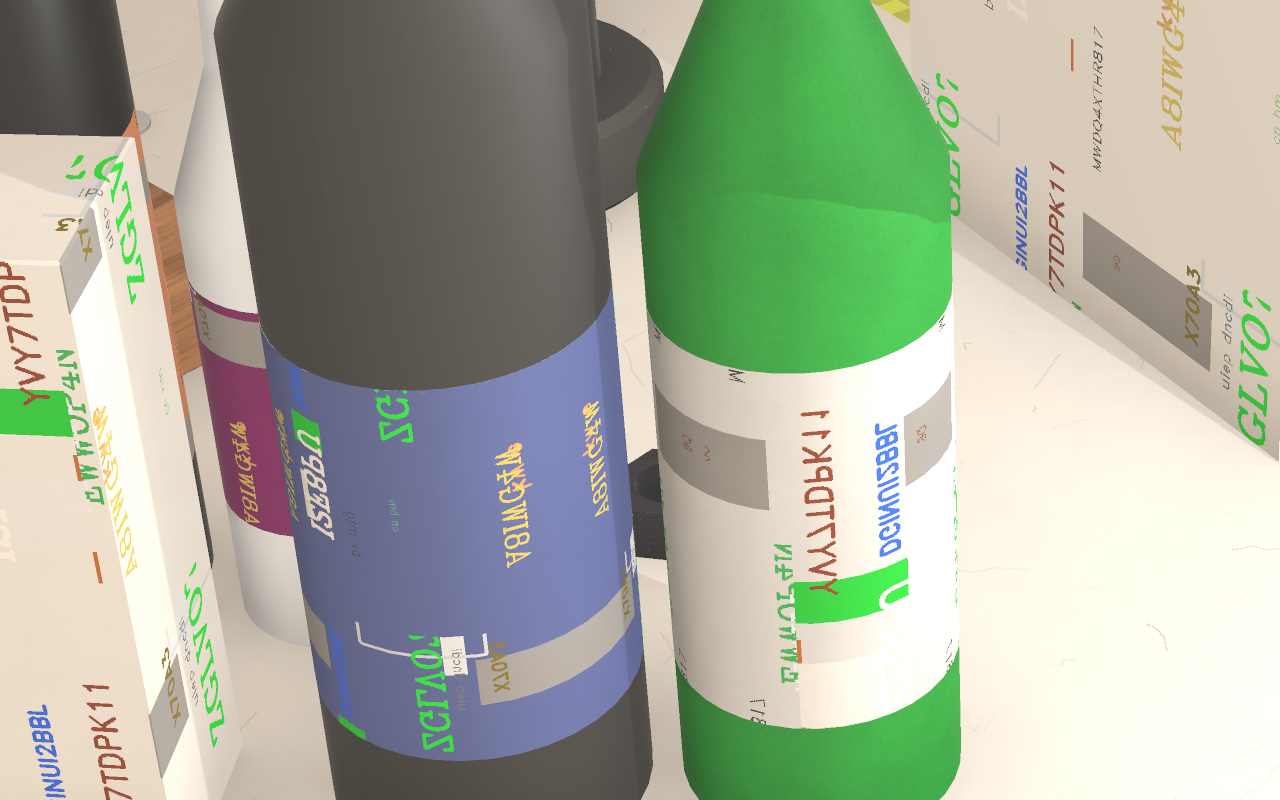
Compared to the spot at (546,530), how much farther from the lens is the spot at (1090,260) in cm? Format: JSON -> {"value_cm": 24.0}
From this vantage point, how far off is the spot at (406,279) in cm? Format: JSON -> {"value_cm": 76.7}
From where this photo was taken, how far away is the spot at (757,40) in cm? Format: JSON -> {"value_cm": 76.0}
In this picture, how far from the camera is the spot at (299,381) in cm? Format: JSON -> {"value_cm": 79.9}
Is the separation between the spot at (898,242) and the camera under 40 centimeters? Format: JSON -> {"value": false}
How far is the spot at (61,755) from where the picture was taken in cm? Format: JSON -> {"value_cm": 85.4}
